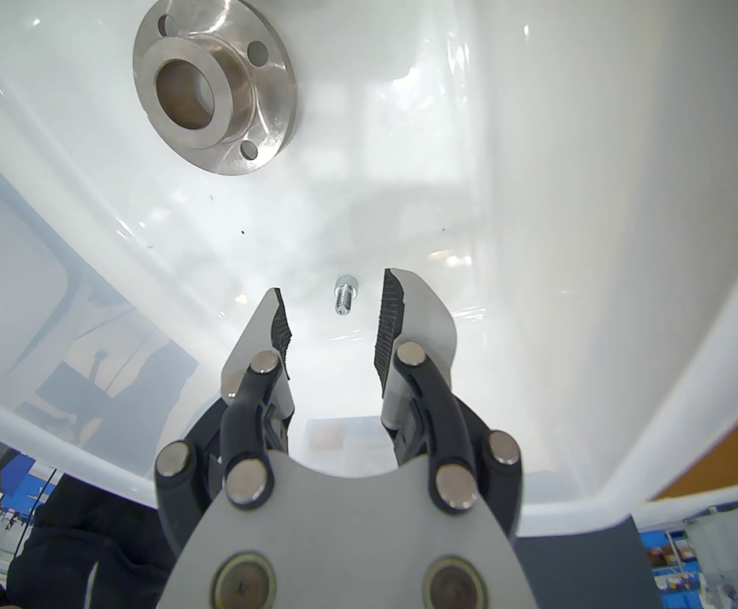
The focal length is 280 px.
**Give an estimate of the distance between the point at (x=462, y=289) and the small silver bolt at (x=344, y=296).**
2.5 inches

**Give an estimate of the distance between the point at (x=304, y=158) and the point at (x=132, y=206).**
3.6 inches

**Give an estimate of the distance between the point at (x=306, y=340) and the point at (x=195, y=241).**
3.6 inches

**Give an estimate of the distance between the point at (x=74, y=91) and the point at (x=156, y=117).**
2.2 inches

